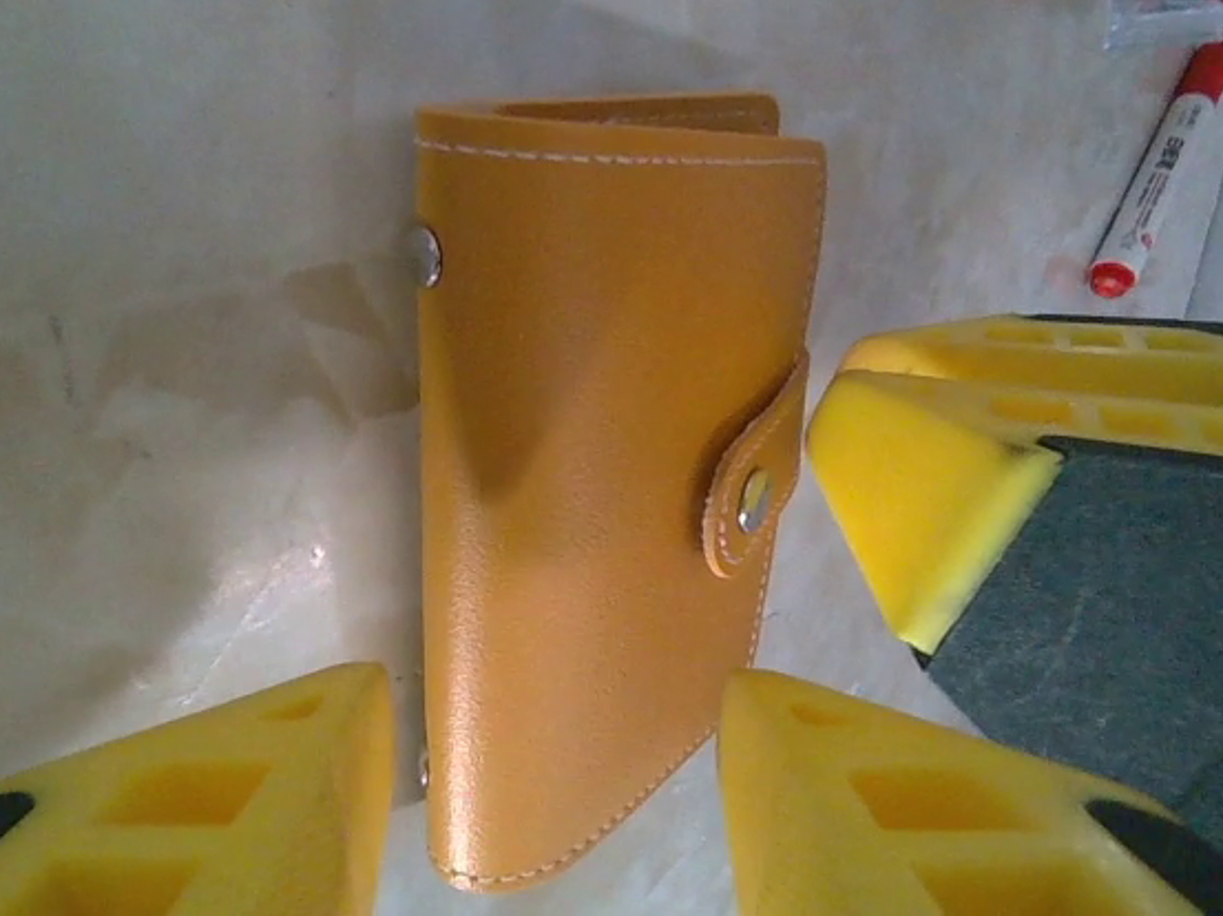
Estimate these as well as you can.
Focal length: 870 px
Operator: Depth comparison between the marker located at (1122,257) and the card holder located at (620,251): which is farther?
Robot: My answer is the marker.
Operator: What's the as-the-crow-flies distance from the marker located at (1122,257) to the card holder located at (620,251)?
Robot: roughly 31.8 centimetres
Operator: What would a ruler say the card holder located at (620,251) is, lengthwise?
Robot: close to 10.8 centimetres
